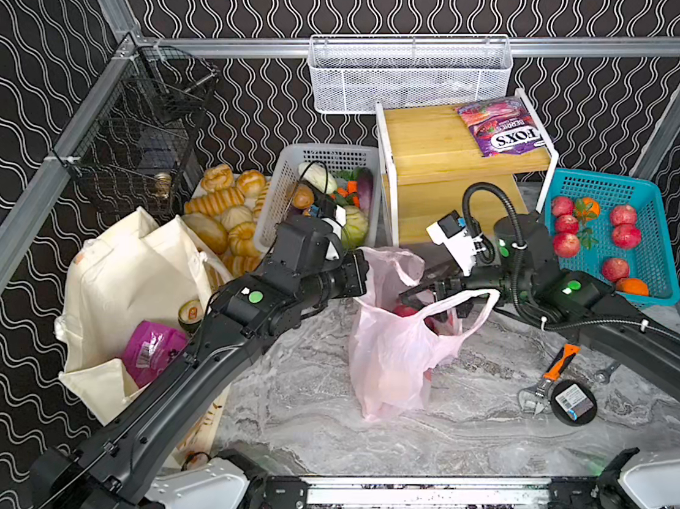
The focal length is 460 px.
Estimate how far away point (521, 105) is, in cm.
86.0
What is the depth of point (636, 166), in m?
1.216
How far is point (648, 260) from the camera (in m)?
1.010
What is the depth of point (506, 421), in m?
0.853
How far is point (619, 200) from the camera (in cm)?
112.9
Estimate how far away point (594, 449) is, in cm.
82.2
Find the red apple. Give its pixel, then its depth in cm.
(625, 237), 105.8 cm
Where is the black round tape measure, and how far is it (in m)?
(573, 403), 0.848 m
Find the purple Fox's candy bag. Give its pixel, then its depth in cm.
(505, 125), 81.9 cm
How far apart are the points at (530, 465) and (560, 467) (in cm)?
5.3
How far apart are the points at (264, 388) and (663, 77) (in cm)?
108.2
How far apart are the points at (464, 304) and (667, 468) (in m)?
0.318
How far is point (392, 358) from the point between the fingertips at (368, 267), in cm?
15.5
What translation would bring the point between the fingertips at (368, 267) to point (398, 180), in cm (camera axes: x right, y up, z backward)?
5.0, 14.6, -1.1
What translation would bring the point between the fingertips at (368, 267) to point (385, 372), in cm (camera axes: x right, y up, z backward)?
2.9, -16.1, 5.1
